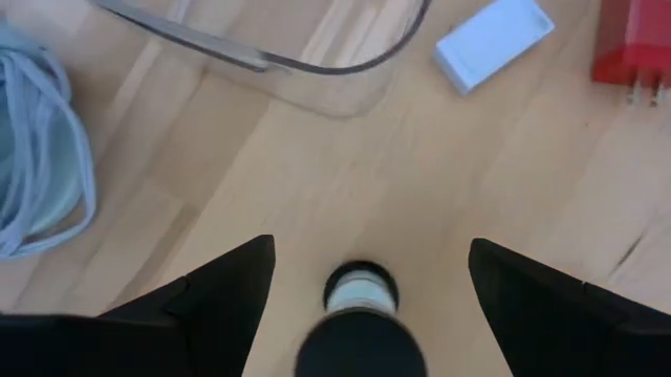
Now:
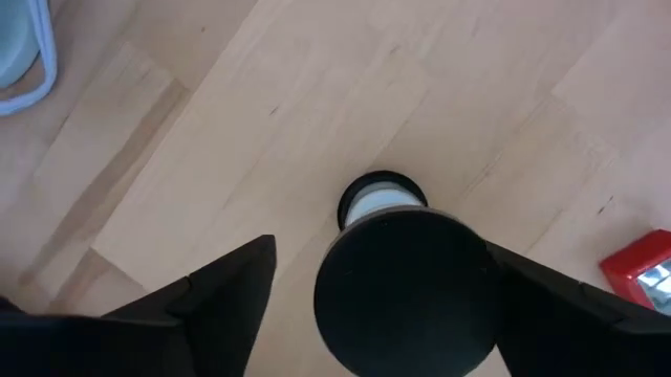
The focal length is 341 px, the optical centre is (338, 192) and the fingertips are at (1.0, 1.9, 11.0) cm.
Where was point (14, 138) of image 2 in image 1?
[57, 264]
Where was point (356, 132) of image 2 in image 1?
[331, 232]
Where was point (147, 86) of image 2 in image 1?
[164, 212]
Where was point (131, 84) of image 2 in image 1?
[152, 211]
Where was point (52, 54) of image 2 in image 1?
[93, 193]
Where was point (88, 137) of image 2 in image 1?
[118, 257]
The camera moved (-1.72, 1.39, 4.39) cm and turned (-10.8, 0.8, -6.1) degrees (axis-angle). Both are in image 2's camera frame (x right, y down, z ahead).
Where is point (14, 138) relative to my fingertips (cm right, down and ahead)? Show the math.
Match in image 1: (57, 264)
Lens distortion: small
Corrected for the turn = (57, 264) rotated by (10.8, -0.8, 6.1) degrees = (50, 169)
Disparity in x = 50 - 14 = 36 px
Pixels from centre = 50 - 338 = -288 px
Depth = (focal length · move right - pixels from centre · move ahead) / disparity = (341 · (-1.72) - (-288) · 4.39) / 36 = (-586.52 - (-1264.32)) / 36 = 677.8 / 36 = 18.8 cm
Right of the camera ≈ -18.2 cm
Down from the camera ≈ -3.0 cm
From the fingertips = (right, down, depth) - fingertips = (-18.2, -3.0, 18.8) - (1.0, 1.9, 11.0) = (-19.2, -4.9, 7.8) cm
Would closing now pinch that exact spot? no
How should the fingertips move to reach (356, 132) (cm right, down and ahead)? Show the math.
Match in image 1: (331, 232)
Lens distortion: small
Corrected for the turn = (331, 232) rotated by (10.8, -0.8, 6.1) degrees = (325, 166)
Disparity in y = 166 - 132 = 34 px
Pixels from centre = 166 - 192 = -26 px
Depth = (focal length · move down - pixels from centre · move ahead) / disparity = (341 · 1.39 - (-26) · 4.39) / 34 = (473.99 - (-114.14)) / 34 = 588.13 / 34 = 17.3 cm
Right of the camera = (x - centre x) · depth / focal length = (356 - 338) · 17.3 / 341 = 0.9 cm
Down from the camera = (y - centre y) · depth / focal length = (132 - 192) · 17.3 / 341 = -3.0 cm
From the fingertips = (right, down, depth) - fingertips = (0.9, -3.0, 17.3) - (1.0, 1.9, 11.0) = (-0.1, -4.9, 6.3) cm
Would closing now pinch that exact spot? no
